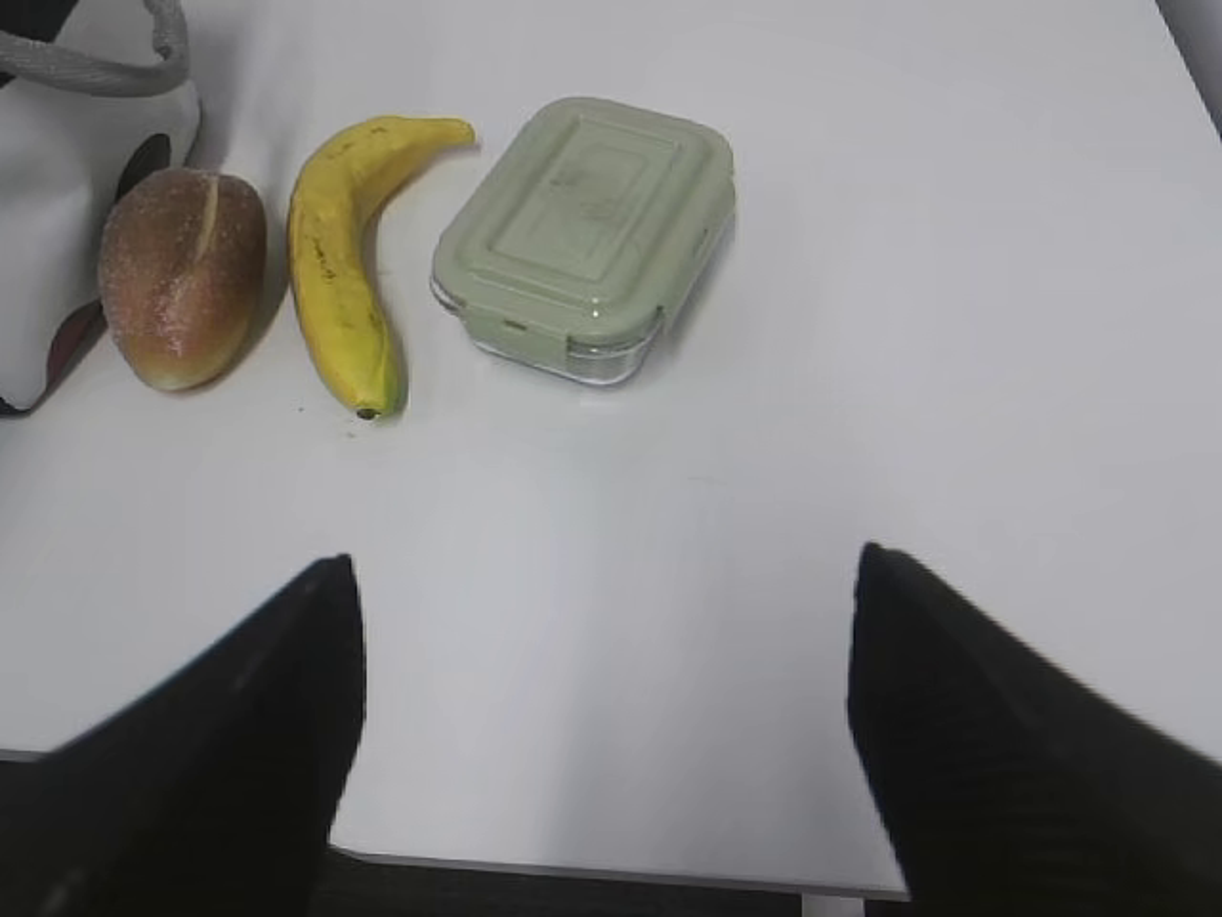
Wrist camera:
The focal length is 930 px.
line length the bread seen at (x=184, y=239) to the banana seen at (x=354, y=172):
9 cm
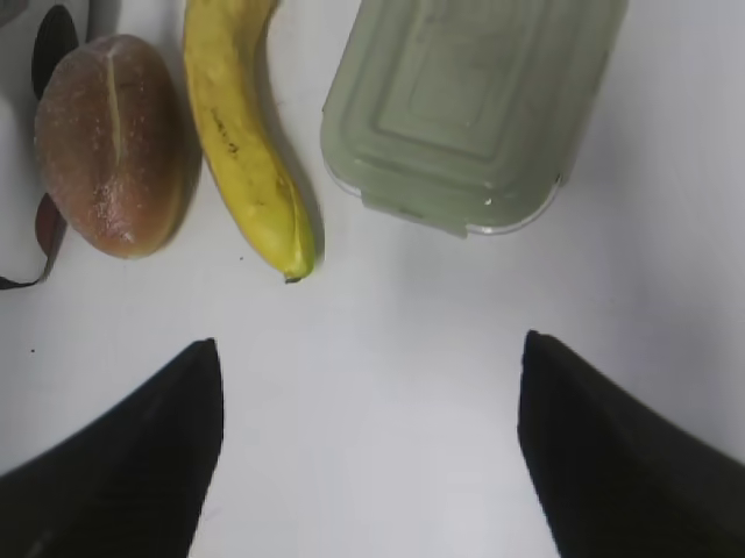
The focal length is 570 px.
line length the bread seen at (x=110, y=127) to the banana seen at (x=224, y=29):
7 cm
